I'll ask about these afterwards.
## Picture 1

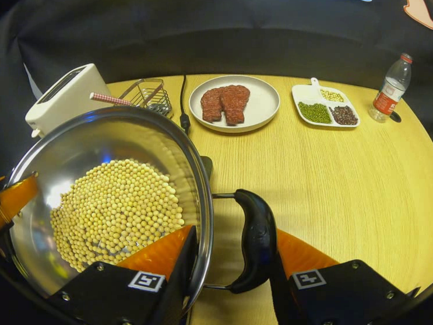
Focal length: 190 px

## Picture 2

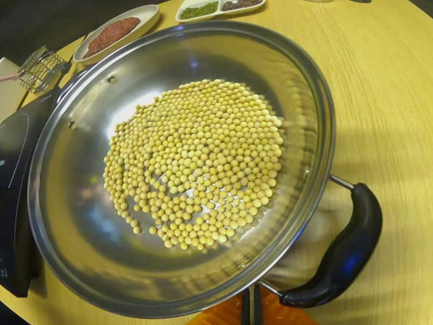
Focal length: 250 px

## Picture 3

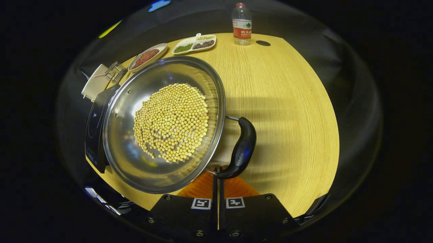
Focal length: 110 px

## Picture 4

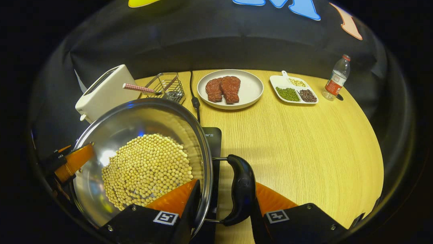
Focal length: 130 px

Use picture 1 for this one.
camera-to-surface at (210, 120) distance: 381 millimetres.
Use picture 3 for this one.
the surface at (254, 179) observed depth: 153 millimetres.
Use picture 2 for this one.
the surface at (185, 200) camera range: 192 millimetres.
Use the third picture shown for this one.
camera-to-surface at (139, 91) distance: 208 millimetres.
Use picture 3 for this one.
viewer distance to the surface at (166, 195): 64 millimetres.
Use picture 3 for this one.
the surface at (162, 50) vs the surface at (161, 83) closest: The surface at (161, 83).
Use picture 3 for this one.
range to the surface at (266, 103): 193 millimetres.
